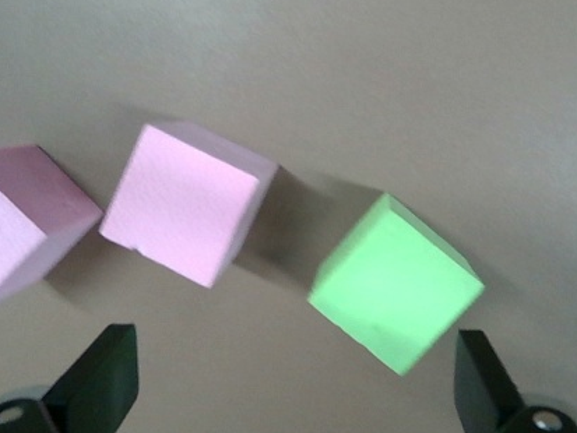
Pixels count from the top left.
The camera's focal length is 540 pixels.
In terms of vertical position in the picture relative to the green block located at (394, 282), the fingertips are further down.
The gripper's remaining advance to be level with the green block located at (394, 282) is 9.3 centimetres.
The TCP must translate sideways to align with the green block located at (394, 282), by 4.0 centimetres right.
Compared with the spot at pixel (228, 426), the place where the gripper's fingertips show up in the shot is higher.
